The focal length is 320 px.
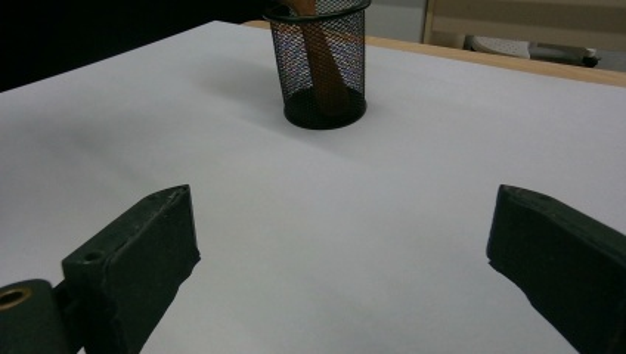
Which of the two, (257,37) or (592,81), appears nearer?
(592,81)

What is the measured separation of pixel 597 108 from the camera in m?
0.29

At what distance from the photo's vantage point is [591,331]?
6.7cm

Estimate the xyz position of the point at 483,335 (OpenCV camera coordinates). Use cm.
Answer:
(8.1, 7.5, 15.0)

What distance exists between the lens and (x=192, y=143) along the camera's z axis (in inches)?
11.72

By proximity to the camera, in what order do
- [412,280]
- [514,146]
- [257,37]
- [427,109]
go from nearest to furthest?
[412,280]
[514,146]
[427,109]
[257,37]

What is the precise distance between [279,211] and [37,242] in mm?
166

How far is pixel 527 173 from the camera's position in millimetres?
232

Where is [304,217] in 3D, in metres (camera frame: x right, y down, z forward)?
(-0.005, 0.027, 0.216)

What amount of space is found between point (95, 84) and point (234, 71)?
18.8cm

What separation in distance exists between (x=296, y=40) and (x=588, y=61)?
2022 millimetres

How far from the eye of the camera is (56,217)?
0.23 m

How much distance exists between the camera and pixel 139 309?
0.07 m

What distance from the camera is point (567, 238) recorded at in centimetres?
7.1

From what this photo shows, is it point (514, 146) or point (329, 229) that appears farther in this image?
point (514, 146)

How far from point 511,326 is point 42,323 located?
0.587 feet

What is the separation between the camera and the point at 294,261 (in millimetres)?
190

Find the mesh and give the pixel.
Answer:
(318, 62)
